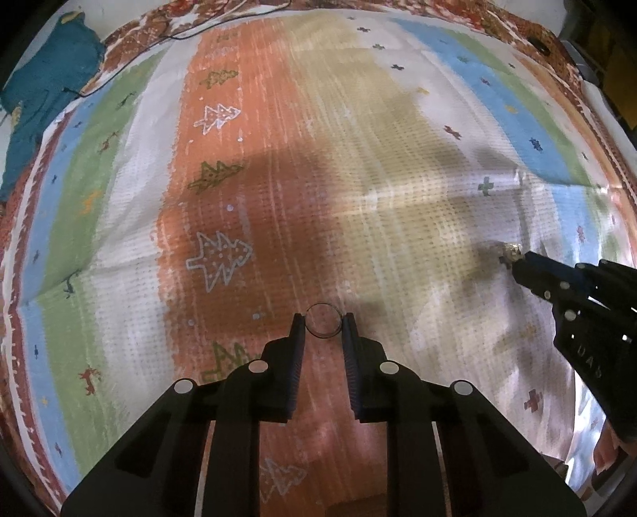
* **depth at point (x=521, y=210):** 14cm
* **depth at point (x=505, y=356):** 12cm
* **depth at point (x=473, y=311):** 13cm
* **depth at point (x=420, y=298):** 13cm
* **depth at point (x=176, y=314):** 12cm
